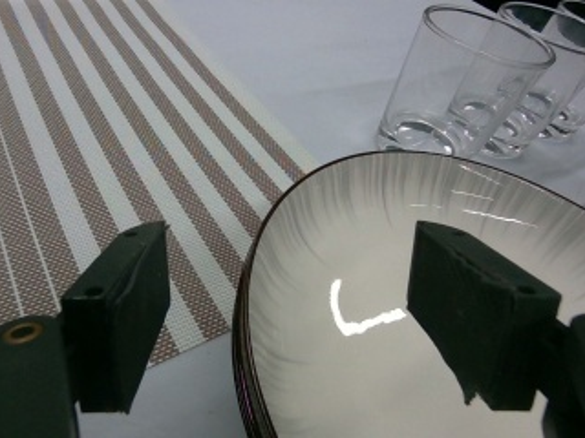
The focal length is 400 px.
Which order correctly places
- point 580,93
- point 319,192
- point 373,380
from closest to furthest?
1. point 373,380
2. point 319,192
3. point 580,93

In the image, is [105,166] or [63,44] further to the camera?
[63,44]

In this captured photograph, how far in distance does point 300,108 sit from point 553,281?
18.9cm

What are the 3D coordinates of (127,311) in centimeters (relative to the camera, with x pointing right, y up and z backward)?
(-3.0, -1.7, -7.0)

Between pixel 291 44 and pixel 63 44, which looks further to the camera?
pixel 291 44

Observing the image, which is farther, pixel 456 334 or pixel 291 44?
pixel 291 44

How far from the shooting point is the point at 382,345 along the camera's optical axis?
0.16 metres

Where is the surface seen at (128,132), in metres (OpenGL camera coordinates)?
(-0.099, 0.053, -0.232)

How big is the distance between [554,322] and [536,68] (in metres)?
0.19

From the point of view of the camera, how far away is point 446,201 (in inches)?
8.15

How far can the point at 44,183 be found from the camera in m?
0.19

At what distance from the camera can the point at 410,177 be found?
0.661 ft

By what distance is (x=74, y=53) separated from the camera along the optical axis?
275 millimetres

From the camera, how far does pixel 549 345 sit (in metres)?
0.07

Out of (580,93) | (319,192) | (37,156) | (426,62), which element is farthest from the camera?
(580,93)

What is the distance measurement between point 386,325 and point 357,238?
0.137ft

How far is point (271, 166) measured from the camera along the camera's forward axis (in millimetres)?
240

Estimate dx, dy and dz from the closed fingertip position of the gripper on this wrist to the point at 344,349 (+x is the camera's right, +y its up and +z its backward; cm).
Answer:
(2.0, -4.4, -4.3)

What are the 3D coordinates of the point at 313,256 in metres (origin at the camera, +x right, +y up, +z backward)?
(0.009, -0.016, -0.172)

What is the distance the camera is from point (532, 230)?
0.20 metres

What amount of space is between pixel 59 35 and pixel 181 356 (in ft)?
0.90

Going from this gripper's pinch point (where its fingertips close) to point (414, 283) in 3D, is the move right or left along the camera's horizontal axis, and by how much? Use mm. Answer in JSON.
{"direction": "right", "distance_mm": 31}

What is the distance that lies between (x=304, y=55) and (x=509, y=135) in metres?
0.18

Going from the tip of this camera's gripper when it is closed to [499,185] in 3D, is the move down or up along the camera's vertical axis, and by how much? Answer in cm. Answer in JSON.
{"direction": "up", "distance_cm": 2.4}

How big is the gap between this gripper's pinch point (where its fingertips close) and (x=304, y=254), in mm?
54

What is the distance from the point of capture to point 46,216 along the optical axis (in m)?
0.18

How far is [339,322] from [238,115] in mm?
163
